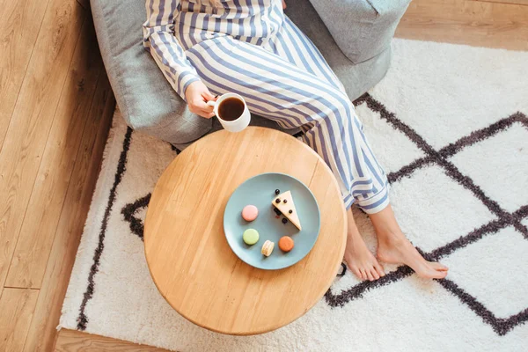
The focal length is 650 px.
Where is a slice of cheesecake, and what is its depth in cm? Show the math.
Pixel: (287, 208)
Endpoints: (279, 194), (300, 230)
Size in the image = √((300 - 279)² + (230 - 194)²) = 42 px
Actual size ≈ 10.9 cm
Depth = focal length · actual size / size in the image = 650 · 10.9 / 42 = 168.7 cm
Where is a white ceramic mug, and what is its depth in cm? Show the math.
Pixel: (235, 122)
Endpoints: (217, 99), (245, 128)
Size in the image = √((245 - 217)² + (128 - 99)²) = 40 px
Actual size ≈ 10.2 cm
Depth = focal length · actual size / size in the image = 650 · 10.2 / 40 = 165.7 cm
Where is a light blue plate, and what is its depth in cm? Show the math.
Pixel: (269, 222)
Endpoints: (224, 212), (319, 230)
Size in the image = √((319 - 224)² + (230 - 212)²) = 97 px
Actual size ≈ 25.7 cm
Depth = focal length · actual size / size in the image = 650 · 25.7 / 97 = 172.2 cm
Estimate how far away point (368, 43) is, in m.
1.924
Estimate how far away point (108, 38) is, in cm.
190.8
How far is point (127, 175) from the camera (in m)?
2.229
